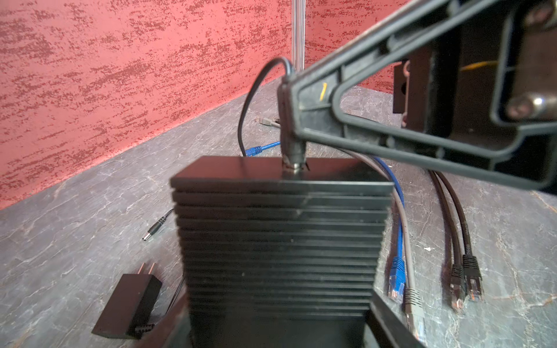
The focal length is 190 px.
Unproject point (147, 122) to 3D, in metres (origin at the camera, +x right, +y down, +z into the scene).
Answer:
(-0.300, -0.109, 0.455)

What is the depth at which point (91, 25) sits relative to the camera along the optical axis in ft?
1.08

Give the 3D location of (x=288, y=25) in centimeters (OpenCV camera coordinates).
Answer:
(4.1, -45.5, 64.7)

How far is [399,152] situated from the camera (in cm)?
6.2

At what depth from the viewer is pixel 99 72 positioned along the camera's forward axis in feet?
1.18

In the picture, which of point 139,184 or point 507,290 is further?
point 139,184

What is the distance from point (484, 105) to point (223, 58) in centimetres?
57.2

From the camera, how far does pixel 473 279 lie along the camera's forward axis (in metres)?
0.20

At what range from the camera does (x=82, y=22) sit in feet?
1.05

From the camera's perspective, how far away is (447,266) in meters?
0.22

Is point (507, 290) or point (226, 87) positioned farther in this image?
point (226, 87)

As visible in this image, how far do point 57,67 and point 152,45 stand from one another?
15.5 centimetres

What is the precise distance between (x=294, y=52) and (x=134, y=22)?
496mm

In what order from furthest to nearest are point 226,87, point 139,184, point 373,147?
point 226,87, point 139,184, point 373,147

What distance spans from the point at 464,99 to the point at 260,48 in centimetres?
64.0

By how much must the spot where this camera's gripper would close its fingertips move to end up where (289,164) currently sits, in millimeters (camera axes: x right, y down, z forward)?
(5, -53, -30)

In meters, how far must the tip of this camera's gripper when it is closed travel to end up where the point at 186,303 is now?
0.04

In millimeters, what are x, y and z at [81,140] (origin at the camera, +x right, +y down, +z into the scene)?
(-380, -59, 381)

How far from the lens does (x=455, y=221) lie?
257mm

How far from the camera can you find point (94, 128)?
388 mm

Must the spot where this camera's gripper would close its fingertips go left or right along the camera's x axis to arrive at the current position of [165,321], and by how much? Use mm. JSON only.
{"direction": "left", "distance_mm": 38}

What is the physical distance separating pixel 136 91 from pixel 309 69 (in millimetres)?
488

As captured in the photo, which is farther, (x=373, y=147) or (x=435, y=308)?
(x=435, y=308)

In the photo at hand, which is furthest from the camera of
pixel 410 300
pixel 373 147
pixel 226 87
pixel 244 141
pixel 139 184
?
pixel 226 87

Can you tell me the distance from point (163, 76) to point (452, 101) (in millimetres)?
515

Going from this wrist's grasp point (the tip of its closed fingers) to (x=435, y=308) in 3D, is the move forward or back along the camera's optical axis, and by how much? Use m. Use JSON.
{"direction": "forward", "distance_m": 0.100}

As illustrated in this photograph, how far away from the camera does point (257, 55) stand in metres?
0.60
